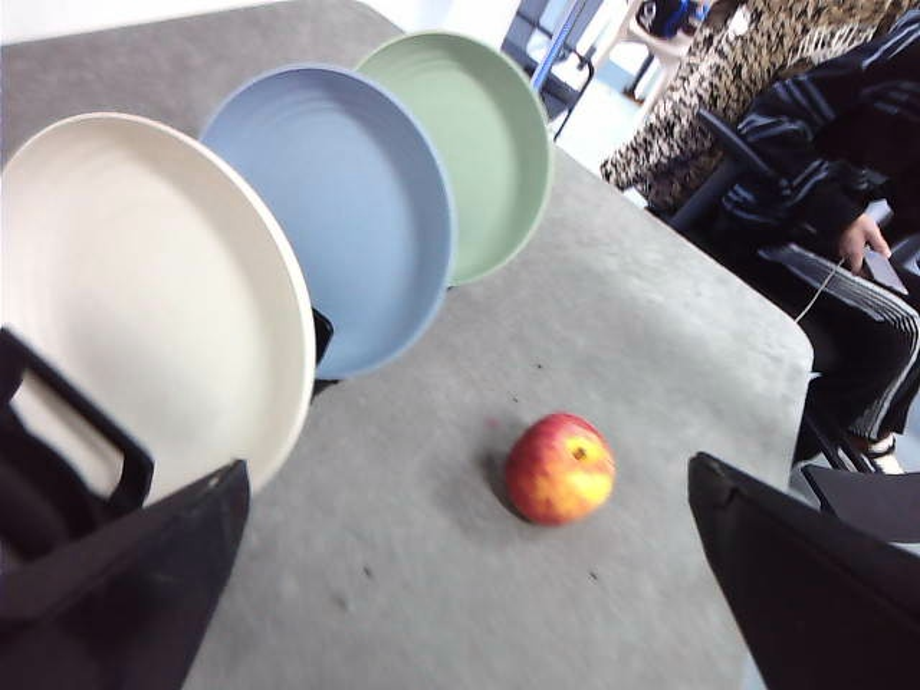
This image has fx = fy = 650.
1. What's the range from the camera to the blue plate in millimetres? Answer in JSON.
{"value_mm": 437}
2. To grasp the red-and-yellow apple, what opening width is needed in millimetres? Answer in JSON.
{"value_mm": 78}
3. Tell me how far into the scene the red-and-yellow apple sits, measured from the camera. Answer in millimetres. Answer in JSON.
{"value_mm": 438}
